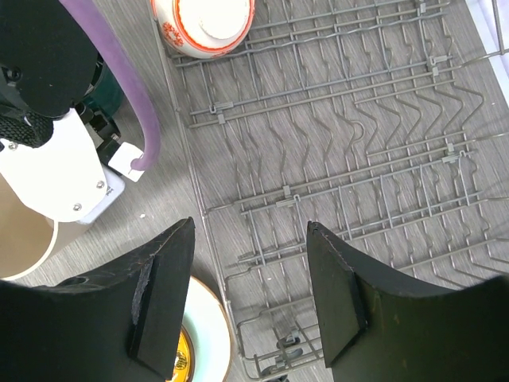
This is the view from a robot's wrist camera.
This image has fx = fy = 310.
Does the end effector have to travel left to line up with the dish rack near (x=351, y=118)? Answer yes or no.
No
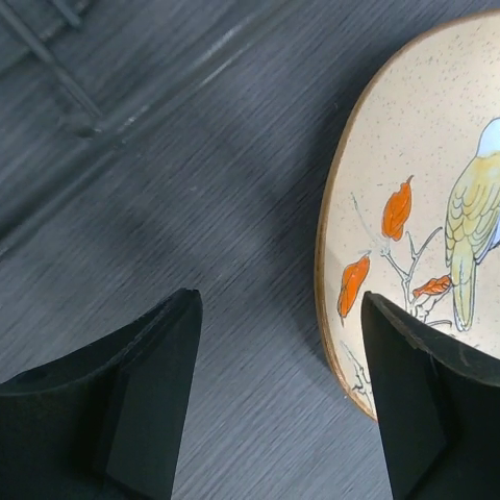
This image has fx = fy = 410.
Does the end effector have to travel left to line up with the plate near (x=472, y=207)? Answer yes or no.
No
